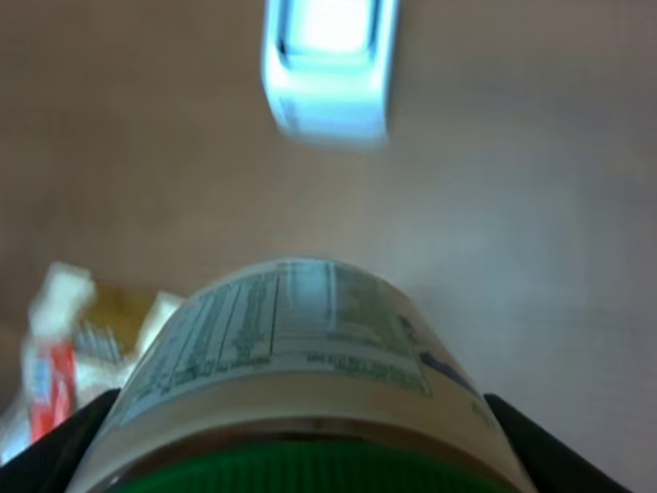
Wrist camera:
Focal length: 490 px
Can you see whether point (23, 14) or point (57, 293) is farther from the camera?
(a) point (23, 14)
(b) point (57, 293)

(a)

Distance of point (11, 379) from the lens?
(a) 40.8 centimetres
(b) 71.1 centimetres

(a)

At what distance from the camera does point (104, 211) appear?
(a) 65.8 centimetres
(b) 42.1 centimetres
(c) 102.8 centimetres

(b)

